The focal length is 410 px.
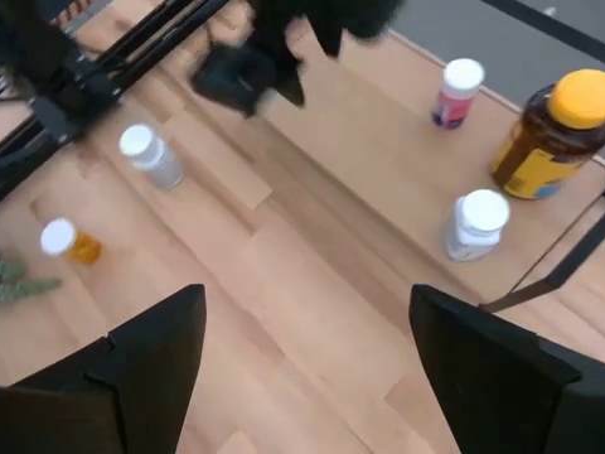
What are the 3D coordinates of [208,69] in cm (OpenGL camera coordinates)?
(-6.0, 10.0, -25.9)

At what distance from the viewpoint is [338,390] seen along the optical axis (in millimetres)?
455

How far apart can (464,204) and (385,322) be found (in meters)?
0.170

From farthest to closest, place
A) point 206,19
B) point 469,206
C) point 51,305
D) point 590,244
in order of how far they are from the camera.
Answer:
point 206,19
point 51,305
point 469,206
point 590,244

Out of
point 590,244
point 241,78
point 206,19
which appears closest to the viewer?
point 241,78

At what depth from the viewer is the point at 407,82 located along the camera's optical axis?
0.528m

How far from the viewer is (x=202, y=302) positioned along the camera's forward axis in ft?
0.332

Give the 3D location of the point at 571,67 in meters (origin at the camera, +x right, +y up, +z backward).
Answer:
(0.932, 0.554, -1.487)

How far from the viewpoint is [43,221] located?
1.898 feet

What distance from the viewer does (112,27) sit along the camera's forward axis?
2.274 ft

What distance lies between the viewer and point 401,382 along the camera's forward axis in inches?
17.75

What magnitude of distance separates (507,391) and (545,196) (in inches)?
16.84

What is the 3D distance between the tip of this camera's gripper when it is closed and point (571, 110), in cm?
32.4

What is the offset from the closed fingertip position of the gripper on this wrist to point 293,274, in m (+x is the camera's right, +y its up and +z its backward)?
(-0.015, -0.039, -0.397)

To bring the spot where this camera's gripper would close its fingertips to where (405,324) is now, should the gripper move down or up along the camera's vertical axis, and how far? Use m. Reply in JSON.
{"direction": "down", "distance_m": 0.091}

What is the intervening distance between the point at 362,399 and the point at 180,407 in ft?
1.323

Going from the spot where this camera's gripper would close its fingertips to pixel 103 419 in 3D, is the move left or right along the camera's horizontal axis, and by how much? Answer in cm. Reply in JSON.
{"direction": "left", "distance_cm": 3.0}

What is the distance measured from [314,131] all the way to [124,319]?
1.120 ft

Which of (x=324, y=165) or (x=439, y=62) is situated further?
(x=439, y=62)

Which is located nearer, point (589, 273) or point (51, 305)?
point (589, 273)

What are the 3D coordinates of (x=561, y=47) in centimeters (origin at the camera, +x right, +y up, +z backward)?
(92.0, 64.0, -152.2)

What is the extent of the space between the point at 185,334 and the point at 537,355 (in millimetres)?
66

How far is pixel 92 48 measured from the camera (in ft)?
2.235

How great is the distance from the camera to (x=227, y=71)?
25.5 centimetres

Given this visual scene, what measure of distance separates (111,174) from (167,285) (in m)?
0.200

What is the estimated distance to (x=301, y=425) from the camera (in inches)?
17.59

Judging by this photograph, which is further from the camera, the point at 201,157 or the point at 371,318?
the point at 201,157
